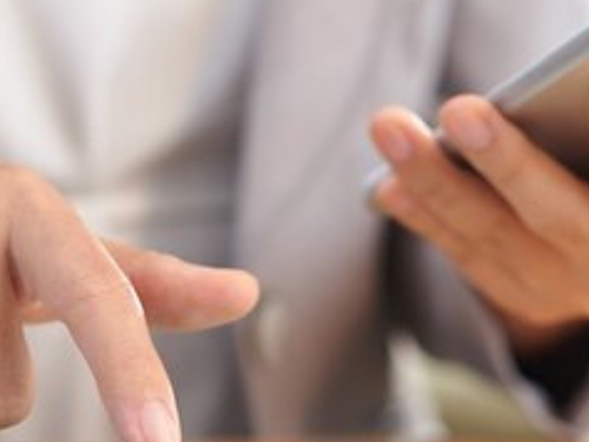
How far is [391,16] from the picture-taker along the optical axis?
88cm

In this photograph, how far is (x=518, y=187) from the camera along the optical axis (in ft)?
1.92

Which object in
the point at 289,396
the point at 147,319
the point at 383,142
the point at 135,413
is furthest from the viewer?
the point at 289,396

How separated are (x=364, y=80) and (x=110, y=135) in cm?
13

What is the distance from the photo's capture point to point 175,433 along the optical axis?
0.39 metres

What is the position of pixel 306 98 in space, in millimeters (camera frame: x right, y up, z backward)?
(6, 63, -850)

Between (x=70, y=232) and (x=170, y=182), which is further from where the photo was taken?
(x=170, y=182)

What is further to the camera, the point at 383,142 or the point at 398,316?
the point at 398,316

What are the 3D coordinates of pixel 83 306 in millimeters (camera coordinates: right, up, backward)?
(-50, -20, -396)

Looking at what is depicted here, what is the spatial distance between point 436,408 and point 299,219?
32 cm

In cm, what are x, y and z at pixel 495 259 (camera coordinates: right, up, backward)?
(8, -2, -67)

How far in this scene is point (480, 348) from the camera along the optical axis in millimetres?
832

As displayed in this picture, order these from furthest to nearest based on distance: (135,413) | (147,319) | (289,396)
(289,396)
(147,319)
(135,413)

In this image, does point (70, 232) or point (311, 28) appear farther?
point (311, 28)

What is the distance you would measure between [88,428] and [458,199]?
0.32 m

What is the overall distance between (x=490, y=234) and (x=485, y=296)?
0.41 ft

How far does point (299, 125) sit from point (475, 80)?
141 millimetres

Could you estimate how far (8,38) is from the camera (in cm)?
85

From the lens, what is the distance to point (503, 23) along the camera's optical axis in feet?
3.05

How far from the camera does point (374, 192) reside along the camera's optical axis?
0.64 metres

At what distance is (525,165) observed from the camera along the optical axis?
58cm

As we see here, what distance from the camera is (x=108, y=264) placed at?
404mm

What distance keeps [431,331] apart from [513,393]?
0.12 meters
